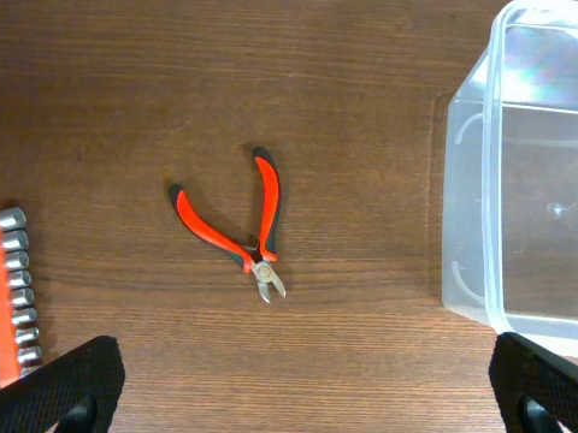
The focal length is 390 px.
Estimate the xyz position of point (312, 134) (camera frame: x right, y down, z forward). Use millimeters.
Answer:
(18, -63, 298)

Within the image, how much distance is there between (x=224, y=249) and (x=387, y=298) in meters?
0.120

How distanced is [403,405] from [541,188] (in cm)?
19.0

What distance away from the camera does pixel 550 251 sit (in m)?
0.277

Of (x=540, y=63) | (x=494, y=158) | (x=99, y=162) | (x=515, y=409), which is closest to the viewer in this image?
(x=515, y=409)

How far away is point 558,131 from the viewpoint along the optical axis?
0.292 meters

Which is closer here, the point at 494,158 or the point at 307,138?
the point at 494,158

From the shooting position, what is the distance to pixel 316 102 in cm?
30.2

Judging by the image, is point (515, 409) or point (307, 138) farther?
point (307, 138)

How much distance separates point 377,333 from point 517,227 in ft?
0.429

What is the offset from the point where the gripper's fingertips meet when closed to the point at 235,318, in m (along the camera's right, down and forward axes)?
(-0.041, 0.037, 0.181)

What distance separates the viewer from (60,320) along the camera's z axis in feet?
0.917

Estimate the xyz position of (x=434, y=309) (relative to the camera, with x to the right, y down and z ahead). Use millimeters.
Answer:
(103, 66, 273)

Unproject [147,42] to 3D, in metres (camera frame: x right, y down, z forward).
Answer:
(-0.112, -0.138, 0.316)

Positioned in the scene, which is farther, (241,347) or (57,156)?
(57,156)

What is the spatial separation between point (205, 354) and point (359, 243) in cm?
13.3

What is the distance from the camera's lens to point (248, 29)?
0.315 m

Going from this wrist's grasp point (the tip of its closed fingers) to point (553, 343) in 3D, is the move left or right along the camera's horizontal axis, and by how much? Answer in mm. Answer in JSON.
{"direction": "right", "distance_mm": 128}

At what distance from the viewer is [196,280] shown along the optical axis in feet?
0.923

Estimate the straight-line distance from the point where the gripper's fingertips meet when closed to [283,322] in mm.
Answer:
184

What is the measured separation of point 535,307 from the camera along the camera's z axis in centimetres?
27.1

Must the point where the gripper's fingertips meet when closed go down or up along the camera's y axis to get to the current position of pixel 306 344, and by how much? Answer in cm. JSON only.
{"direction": "down", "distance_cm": 5.5}

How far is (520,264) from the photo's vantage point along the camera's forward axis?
27.6 cm

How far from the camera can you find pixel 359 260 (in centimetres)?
28.0

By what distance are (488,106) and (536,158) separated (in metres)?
0.135

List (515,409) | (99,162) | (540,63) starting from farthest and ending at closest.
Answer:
(99,162) → (540,63) → (515,409)

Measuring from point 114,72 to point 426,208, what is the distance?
26.2cm
